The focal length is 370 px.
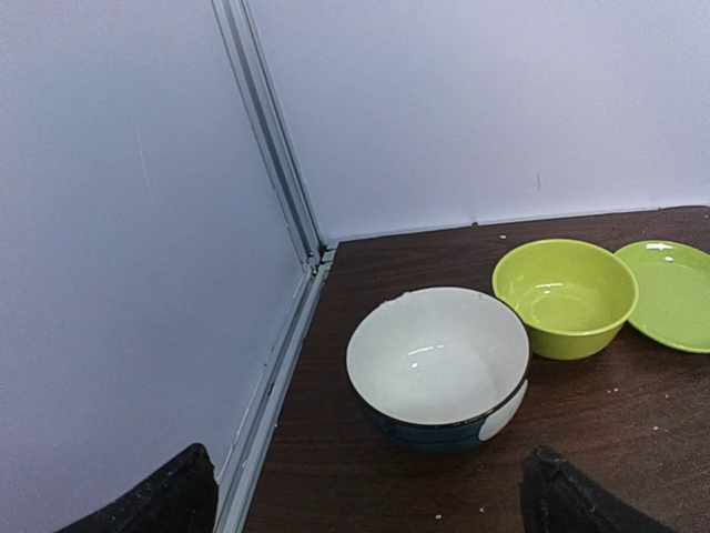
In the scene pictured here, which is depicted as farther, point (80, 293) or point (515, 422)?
point (515, 422)

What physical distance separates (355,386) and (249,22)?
0.418 metres

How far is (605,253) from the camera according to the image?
26.1 centimetres

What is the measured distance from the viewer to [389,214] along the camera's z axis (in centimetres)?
49.0

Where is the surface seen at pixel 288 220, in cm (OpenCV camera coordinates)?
(-10.1, -7.7, 49.0)

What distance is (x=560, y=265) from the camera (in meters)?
0.291

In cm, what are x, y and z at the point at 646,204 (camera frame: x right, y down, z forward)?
(39.1, -10.1, 41.0)

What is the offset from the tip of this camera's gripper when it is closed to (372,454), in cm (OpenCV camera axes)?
(0.4, 6.5, 13.8)

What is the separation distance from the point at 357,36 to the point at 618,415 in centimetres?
43.9

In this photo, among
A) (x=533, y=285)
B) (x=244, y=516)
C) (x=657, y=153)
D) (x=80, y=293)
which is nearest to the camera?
(x=80, y=293)

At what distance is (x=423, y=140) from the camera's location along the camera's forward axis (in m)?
0.425

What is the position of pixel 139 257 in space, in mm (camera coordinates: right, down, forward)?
(-159, -15, 231)

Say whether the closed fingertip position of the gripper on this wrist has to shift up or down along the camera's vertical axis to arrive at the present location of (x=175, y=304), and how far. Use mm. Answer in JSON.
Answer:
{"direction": "up", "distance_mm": 32}

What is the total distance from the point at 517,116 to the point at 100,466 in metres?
0.502

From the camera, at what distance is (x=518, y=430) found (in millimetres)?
219

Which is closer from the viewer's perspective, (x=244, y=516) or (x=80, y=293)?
(x=80, y=293)

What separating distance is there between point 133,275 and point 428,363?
0.215m

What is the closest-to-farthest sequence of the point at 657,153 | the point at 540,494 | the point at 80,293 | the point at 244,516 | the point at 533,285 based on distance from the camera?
the point at 540,494 < the point at 80,293 < the point at 244,516 < the point at 533,285 < the point at 657,153

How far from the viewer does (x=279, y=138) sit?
0.436 metres

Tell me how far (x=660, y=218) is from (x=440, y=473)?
1.377 ft

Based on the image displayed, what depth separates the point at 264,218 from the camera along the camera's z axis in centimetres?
42.8

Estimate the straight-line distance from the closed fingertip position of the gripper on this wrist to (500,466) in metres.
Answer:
0.152

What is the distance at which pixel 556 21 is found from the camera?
0.311m

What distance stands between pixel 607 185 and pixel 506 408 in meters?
0.386

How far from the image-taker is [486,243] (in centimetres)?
40.9

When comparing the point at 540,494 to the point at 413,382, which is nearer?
the point at 540,494

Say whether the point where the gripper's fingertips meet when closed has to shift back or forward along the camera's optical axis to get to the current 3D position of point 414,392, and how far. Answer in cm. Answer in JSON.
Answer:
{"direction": "forward", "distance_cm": 14.7}
